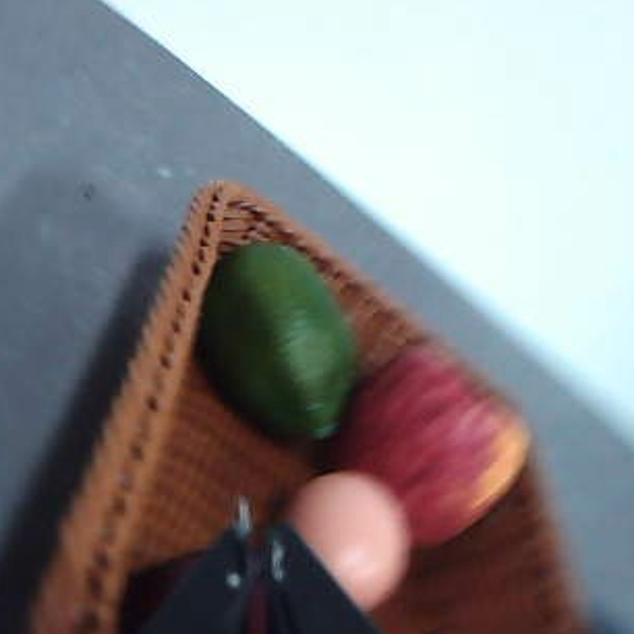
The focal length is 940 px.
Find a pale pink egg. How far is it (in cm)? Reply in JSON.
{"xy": [355, 535], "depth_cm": 30.5}
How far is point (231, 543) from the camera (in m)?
0.118
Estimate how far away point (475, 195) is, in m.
0.749
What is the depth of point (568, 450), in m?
0.617
